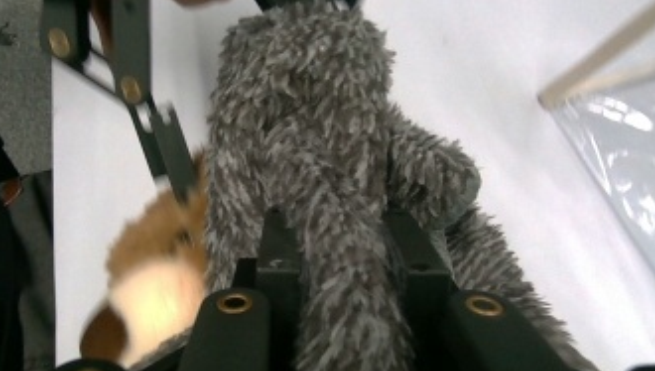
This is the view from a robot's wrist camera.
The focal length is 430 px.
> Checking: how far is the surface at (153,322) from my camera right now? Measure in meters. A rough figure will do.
approximately 0.11 meters
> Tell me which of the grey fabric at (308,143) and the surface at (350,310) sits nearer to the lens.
the surface at (350,310)
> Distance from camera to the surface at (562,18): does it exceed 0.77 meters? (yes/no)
no
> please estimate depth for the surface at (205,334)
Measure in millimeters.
approximately 60 millimeters
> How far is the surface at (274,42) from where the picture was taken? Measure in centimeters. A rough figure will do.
approximately 11 centimeters
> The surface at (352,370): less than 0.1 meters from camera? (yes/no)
yes
